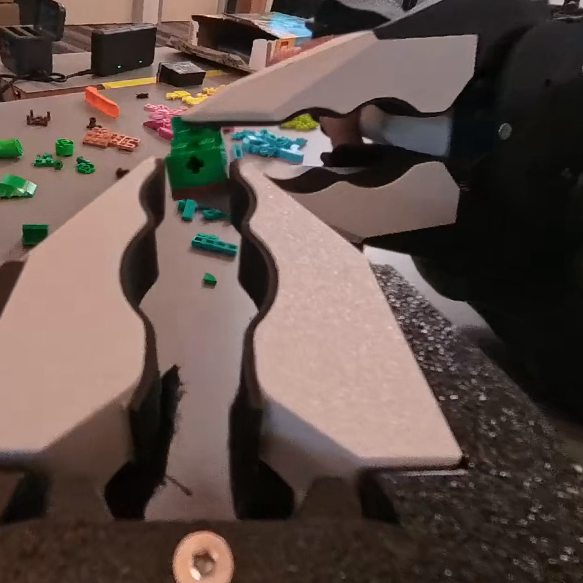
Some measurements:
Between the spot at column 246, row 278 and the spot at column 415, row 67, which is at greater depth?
The spot at column 415, row 67 is more distant.
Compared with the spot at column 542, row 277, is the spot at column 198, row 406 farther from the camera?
no
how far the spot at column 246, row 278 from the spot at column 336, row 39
roughly 0.091 m
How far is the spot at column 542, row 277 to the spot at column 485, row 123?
roughly 0.128 m
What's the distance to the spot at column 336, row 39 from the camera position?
I'd say 0.154 m.
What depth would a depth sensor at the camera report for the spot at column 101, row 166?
It's 0.406 m away.
